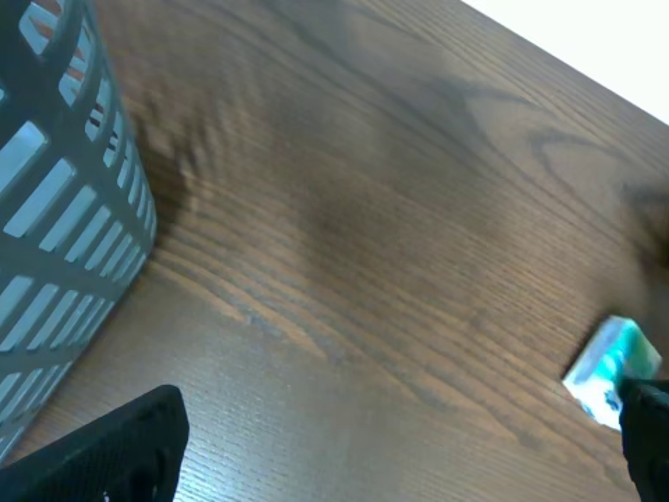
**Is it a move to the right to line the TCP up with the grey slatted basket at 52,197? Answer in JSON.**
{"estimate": false}

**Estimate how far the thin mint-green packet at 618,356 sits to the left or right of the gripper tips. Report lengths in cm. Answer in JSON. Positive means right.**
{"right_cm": 17.2}

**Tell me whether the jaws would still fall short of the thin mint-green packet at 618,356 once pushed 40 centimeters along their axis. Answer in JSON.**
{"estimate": false}

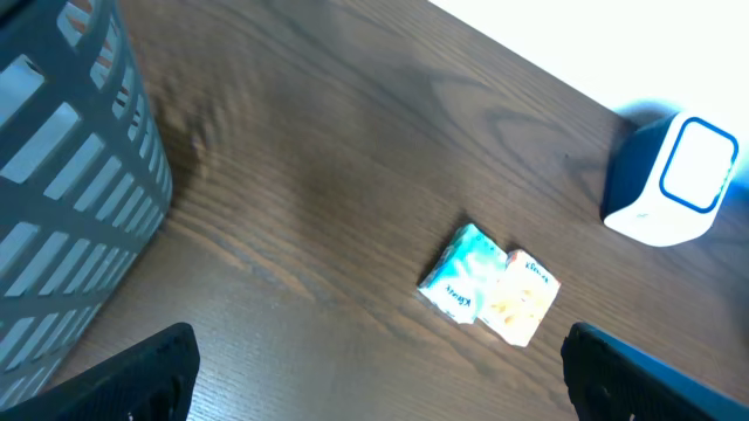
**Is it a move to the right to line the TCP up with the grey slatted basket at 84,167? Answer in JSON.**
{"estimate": false}

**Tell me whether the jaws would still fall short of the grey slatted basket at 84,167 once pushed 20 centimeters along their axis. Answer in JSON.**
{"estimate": false}

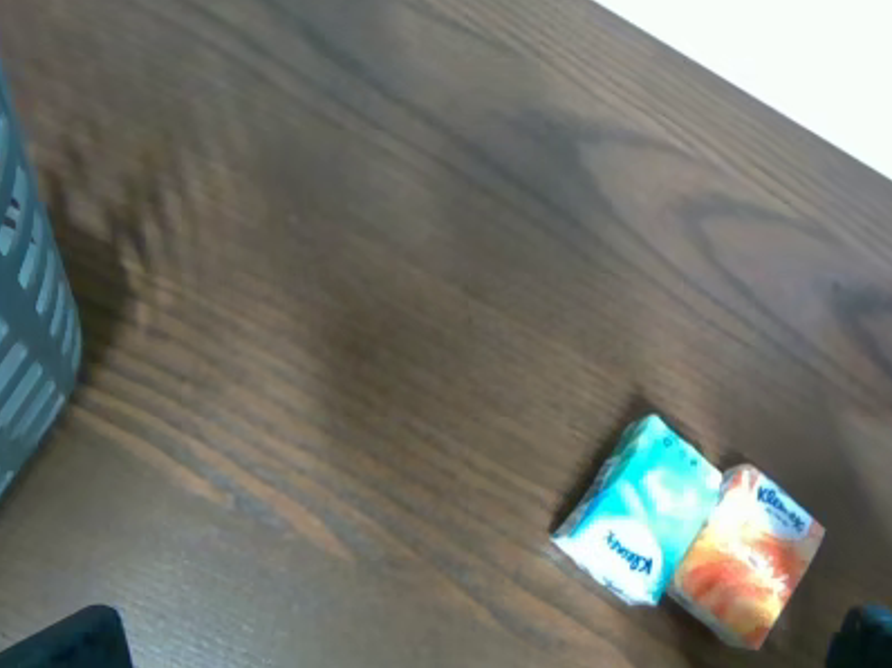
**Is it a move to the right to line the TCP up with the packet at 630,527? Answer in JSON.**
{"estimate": true}

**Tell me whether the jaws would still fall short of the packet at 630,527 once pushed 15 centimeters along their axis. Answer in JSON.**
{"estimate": true}

